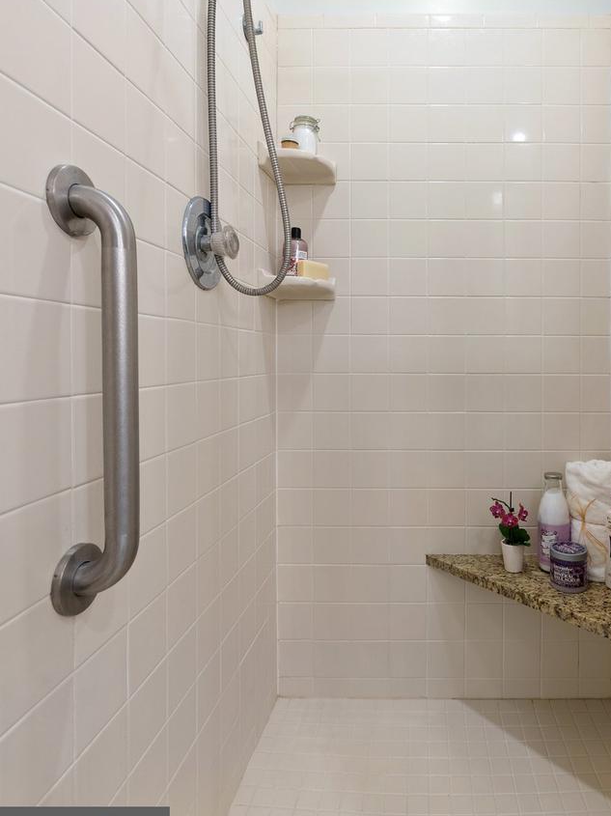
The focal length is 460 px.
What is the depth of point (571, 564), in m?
1.129
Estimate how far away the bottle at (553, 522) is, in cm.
128.2
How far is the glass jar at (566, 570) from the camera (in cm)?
117.2
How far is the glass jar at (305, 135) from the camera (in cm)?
127.7
